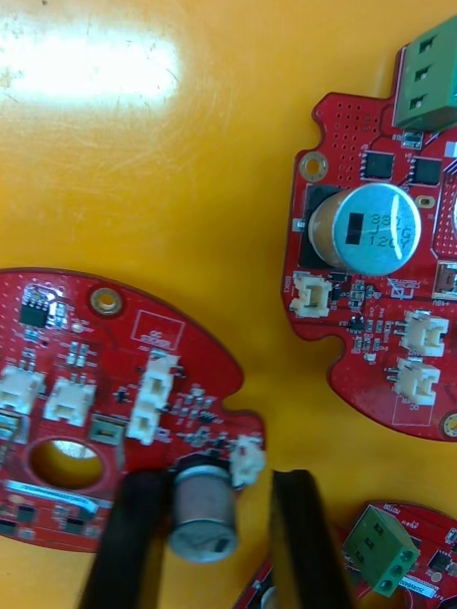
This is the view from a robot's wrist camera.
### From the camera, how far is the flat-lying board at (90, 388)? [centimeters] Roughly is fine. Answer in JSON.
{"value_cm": 9}

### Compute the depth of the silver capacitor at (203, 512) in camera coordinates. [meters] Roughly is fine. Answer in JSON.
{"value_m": 0.09}

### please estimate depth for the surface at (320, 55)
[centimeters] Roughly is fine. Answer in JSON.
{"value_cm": 8}

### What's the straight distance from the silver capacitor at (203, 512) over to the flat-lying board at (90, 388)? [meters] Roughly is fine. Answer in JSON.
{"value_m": 0.04}

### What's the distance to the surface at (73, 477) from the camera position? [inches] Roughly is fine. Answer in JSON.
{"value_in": 4}

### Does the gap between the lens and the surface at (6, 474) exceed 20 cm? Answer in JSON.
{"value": false}

